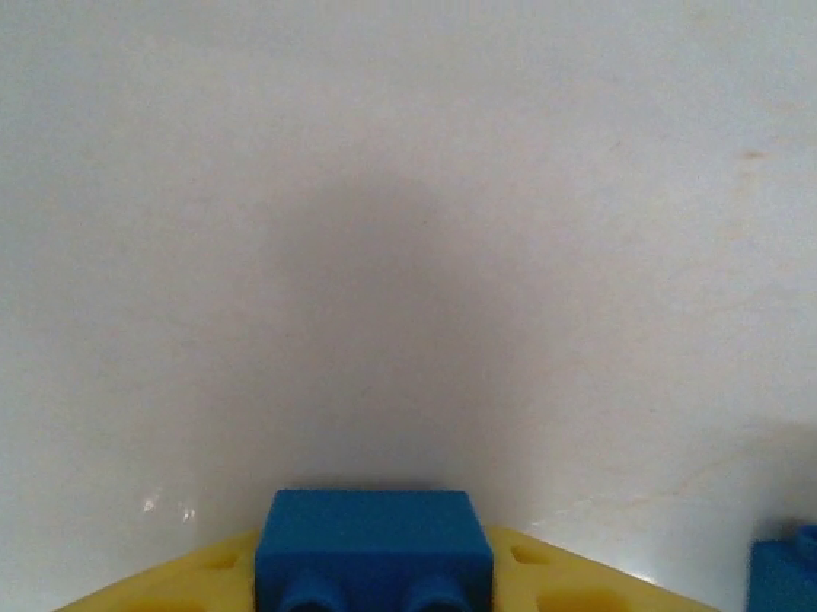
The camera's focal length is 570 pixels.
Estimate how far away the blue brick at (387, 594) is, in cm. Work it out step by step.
Real span ≈ 3.0 cm
Edges: (255, 594), (491, 594)
Span in the image = 491 − 255 = 236 px
Distance = focal length × real span ÷ span in the image = 570 × 3.0 ÷ 236 = 7.2 cm
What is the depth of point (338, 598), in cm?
7.1
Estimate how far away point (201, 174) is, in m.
0.088
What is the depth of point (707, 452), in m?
0.098
